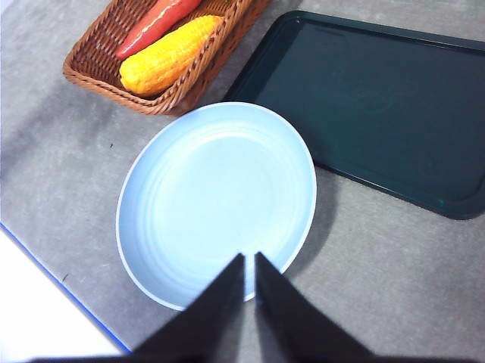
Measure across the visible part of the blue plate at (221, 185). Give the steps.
True size ≈ 19.1 cm
Opposite edges: (117, 236), (312, 163)
Apparent size = √((312 − 117)² + (236 − 163)²) = 208 px
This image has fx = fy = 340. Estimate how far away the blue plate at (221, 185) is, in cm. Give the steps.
Depth = focal length × true size / apparent size = 340 × 19.1 / 208 = 31.2 cm
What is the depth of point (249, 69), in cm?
38.2
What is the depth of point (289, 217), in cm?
30.0
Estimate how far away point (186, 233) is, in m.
0.33
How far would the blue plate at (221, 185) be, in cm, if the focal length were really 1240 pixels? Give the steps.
Depth = focal length × true size / apparent size = 1240 × 19.1 / 208 = 113.9 cm
